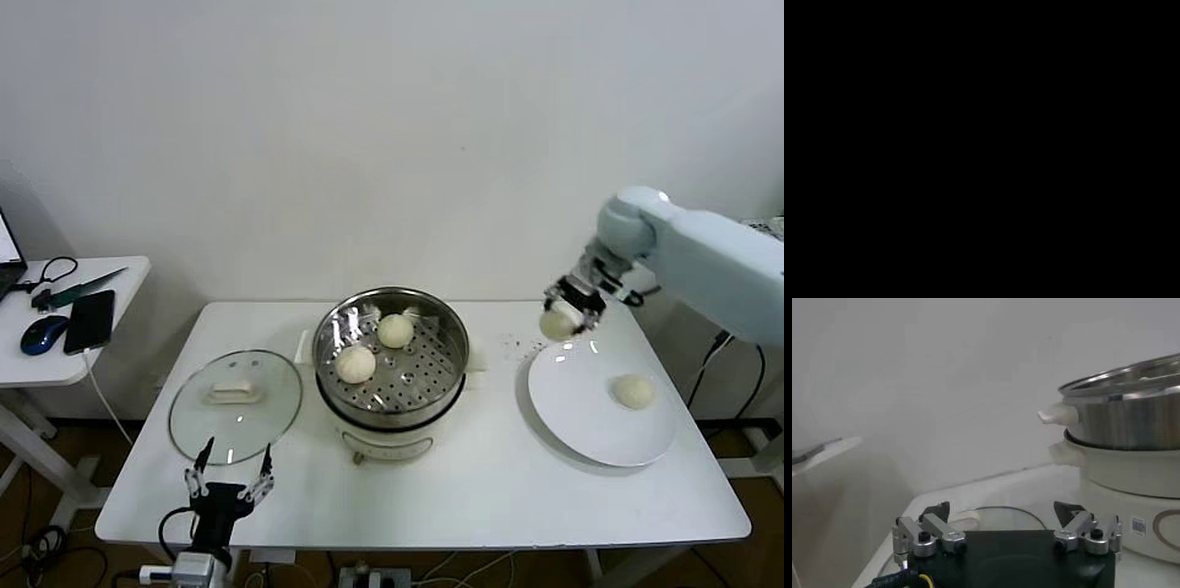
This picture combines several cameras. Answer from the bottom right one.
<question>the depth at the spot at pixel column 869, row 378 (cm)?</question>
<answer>The spot at pixel column 869, row 378 sits about 70.6 cm away.</answer>
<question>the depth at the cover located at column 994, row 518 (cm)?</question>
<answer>The cover located at column 994, row 518 sits about 50.9 cm away.</answer>
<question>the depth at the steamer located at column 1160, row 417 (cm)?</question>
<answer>The steamer located at column 1160, row 417 sits about 25.3 cm away.</answer>
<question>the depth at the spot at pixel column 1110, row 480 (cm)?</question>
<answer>The spot at pixel column 1110, row 480 sits about 31.8 cm away.</answer>
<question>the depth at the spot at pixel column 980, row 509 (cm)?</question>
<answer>The spot at pixel column 980, row 509 sits about 56.5 cm away.</answer>
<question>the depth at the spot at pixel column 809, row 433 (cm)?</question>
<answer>The spot at pixel column 809, row 433 sits about 74.9 cm away.</answer>
